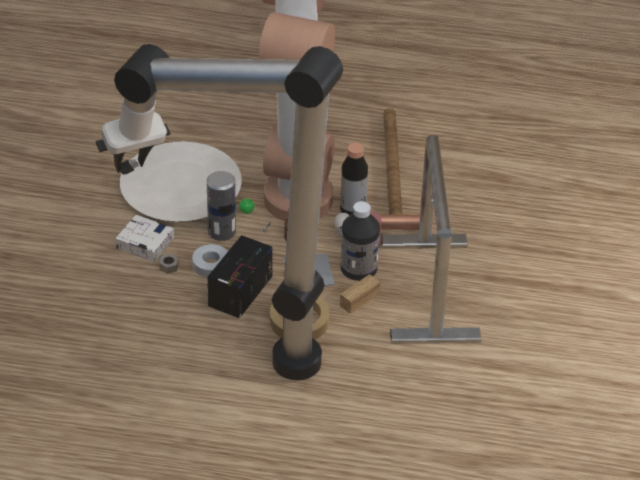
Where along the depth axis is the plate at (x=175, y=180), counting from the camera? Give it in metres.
Approximately 3.54 metres.

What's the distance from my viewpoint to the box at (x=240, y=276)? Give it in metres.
Approximately 3.25 metres.

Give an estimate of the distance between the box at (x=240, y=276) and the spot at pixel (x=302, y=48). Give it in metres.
Approximately 0.42 metres.

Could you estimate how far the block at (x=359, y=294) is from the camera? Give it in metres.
Approximately 3.28 metres.

